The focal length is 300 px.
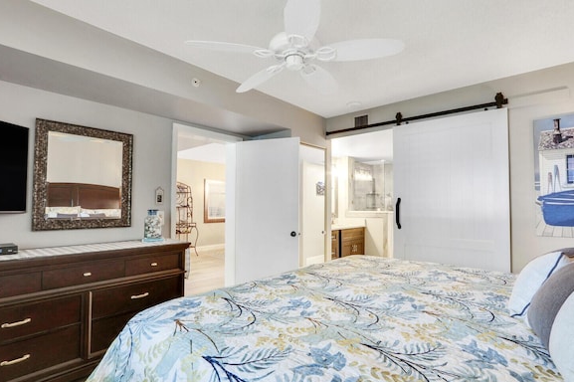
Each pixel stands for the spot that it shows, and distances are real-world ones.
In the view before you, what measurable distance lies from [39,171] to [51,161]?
0.38 ft

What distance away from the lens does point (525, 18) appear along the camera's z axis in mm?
1911

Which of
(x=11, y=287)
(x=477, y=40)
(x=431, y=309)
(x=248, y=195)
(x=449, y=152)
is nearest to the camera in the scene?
(x=431, y=309)

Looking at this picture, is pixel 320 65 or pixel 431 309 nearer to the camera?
pixel 431 309

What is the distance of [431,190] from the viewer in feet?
10.6

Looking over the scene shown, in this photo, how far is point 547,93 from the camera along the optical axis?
8.59 feet

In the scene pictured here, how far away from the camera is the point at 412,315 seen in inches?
49.9

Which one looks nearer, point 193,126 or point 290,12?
point 290,12

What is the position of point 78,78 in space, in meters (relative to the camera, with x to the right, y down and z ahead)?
(-1.49, -0.80, 2.16)

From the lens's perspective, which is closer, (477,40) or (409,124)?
(477,40)

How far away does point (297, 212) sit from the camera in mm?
3429

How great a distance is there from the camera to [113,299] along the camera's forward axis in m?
2.26

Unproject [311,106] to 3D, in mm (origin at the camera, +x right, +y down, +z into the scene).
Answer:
(311, -1040, 3722)

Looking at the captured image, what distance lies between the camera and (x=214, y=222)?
808 cm

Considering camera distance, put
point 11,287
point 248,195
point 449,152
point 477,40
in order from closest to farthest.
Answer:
point 11,287 < point 477,40 < point 449,152 < point 248,195

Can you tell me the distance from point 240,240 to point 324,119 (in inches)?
79.4

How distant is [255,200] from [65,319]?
2170 millimetres

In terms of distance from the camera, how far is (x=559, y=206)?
8.31 feet

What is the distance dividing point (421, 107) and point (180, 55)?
2533mm

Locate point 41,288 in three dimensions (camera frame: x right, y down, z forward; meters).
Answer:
(-1.59, 0.63, 1.94)

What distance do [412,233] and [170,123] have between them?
9.47 ft

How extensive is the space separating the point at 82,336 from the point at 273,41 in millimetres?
2344

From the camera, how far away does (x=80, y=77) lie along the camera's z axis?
2146 mm
